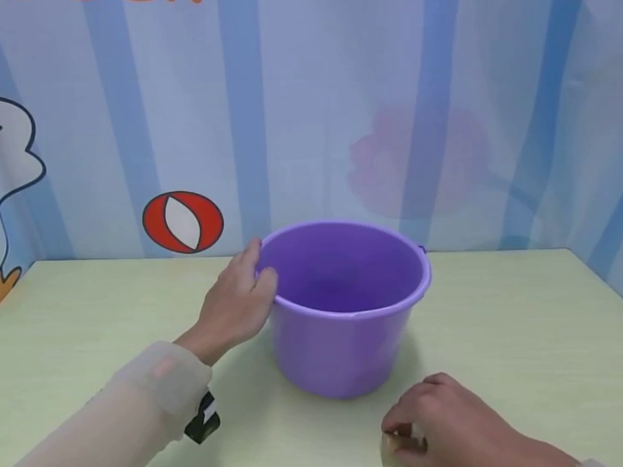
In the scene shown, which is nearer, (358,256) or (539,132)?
(358,256)

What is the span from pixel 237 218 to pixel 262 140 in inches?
6.60

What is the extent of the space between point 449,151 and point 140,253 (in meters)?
0.571

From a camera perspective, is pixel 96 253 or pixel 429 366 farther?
pixel 96 253

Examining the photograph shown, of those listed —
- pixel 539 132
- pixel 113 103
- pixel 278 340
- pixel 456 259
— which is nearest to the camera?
pixel 278 340

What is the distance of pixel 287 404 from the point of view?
553 millimetres

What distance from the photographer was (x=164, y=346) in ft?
1.280

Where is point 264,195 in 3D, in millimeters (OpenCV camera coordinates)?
(-81, -72, 752)

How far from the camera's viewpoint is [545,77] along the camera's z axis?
0.679 m

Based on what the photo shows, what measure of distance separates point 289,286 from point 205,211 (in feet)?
0.752

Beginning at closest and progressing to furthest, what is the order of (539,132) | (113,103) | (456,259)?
(113,103), (539,132), (456,259)

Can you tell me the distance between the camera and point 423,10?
1.991 ft

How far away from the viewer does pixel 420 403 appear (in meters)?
0.433

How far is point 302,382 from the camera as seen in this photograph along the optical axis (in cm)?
56.2

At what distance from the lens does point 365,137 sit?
2.335ft

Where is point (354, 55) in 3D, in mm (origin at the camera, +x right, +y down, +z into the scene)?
(62, -283, 633)

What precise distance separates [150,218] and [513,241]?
667mm

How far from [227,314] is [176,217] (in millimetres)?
385

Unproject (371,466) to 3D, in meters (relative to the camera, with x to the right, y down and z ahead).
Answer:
(0.062, 0.271, 0.490)

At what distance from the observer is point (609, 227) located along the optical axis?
76.6 centimetres

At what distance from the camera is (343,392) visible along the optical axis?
55.8 cm

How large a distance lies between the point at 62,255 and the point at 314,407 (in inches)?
22.23
